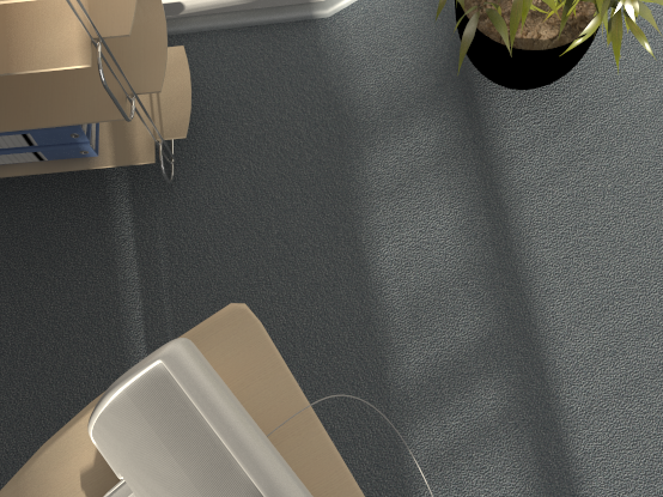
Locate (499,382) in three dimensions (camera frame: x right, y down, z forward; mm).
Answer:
(360, 286, 2318)

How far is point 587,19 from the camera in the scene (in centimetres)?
221

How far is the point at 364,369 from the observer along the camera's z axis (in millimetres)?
2349

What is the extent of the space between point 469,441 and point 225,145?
0.88m

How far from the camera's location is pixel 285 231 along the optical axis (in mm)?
2450

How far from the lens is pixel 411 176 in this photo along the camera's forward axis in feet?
8.09

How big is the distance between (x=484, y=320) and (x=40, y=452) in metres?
1.08

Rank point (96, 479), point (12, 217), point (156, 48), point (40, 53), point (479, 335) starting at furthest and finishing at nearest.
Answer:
point (12, 217) → point (479, 335) → point (156, 48) → point (40, 53) → point (96, 479)

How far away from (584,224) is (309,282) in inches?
24.9

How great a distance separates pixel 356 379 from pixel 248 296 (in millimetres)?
307

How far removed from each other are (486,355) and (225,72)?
0.92 m

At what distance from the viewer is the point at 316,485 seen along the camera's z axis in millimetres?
1569

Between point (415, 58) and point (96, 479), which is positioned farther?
point (415, 58)

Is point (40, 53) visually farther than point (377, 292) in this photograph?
No

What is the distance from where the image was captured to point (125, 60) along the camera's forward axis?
2.18 meters

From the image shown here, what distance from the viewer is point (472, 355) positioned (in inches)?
92.1

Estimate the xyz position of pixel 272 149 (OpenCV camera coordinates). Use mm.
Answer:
(-141, -236, 2512)

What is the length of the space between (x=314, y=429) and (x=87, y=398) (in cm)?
94

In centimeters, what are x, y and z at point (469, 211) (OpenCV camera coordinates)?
(31, -9, 243)

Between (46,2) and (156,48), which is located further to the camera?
(156,48)

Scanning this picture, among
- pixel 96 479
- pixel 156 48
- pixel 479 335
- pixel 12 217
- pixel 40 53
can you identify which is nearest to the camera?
pixel 96 479

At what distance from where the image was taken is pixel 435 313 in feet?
7.78

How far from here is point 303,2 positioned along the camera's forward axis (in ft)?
8.47
